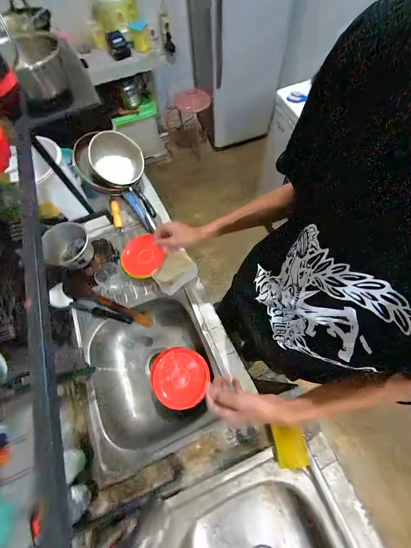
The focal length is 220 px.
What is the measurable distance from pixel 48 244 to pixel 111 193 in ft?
0.930

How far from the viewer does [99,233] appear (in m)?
0.840

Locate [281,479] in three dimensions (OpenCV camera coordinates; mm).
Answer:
(192, 517, 547)

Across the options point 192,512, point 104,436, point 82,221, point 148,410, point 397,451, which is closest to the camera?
point 192,512

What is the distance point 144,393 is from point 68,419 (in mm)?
209

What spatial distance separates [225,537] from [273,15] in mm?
1197

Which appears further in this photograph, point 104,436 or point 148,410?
point 148,410

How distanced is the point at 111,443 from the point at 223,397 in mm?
386

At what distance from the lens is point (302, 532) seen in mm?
601

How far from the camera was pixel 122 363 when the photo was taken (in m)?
0.745

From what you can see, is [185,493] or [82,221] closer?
[185,493]

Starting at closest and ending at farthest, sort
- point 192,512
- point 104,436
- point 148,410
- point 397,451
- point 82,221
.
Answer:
point 192,512 → point 104,436 → point 148,410 → point 82,221 → point 397,451

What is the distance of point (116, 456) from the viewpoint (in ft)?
1.823

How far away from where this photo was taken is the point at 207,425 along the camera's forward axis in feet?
1.890

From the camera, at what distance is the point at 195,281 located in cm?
74.0

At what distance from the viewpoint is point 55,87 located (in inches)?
34.68

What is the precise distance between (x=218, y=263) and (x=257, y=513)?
0.744 meters

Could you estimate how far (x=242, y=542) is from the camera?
0.587m

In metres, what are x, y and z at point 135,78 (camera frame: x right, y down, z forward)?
(-0.501, -1.397, 1.551)

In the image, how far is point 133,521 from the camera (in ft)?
1.426

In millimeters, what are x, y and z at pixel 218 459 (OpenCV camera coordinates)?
(32, 475, 557)

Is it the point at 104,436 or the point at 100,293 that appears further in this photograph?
the point at 100,293

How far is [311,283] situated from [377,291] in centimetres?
8.0
